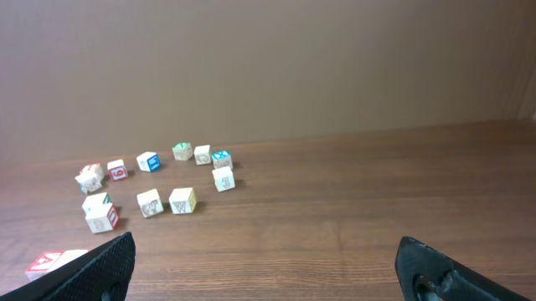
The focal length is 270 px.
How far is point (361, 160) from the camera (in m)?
0.515
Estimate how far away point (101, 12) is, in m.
0.535
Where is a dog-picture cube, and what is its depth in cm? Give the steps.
Position in the image: (224, 179)
Edges: (221, 168), (227, 189)
Span in the image = √((227 − 221)² + (189 − 168)²) = 22 px
Physical span ≈ 3.7 cm
Depth = focal length × physical span / span in the image = 270 × 3.7 / 22 = 45.4 cm
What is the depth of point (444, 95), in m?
0.578
